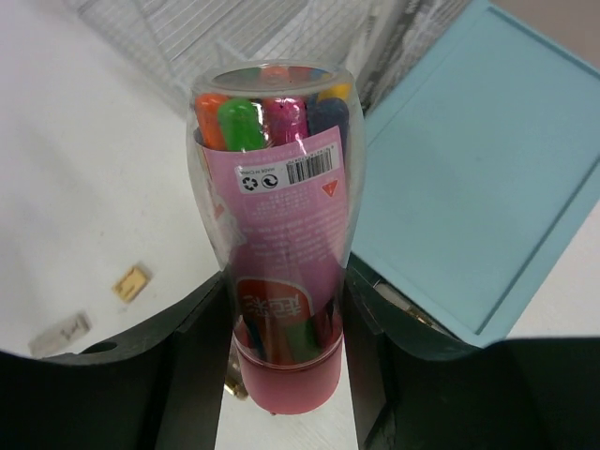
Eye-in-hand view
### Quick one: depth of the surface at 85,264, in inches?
~15.5 in

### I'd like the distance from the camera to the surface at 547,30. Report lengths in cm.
~42.0 cm

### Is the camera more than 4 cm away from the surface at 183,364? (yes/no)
yes

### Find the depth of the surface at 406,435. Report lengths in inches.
~2.6 in

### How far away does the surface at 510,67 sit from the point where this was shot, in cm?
~28.2 cm

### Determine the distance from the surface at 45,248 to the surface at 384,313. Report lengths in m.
~0.428 m

